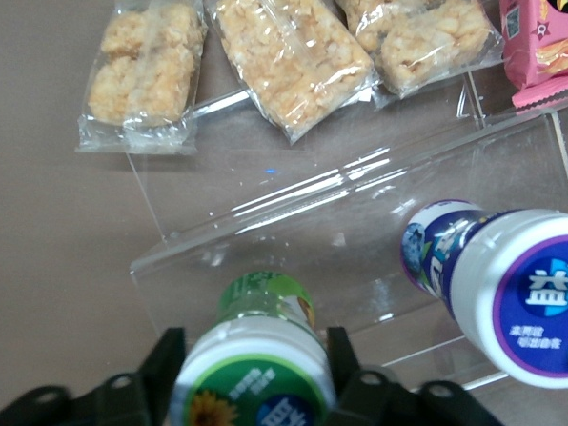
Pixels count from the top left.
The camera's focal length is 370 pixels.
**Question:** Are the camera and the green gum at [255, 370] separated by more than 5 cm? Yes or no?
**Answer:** yes

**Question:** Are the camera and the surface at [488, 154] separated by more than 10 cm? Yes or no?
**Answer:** yes

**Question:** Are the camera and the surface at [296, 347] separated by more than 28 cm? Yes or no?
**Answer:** no

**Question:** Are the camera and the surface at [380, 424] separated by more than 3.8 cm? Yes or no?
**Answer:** yes

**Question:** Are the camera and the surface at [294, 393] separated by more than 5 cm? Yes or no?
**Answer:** yes

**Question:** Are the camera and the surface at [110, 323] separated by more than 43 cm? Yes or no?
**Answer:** no

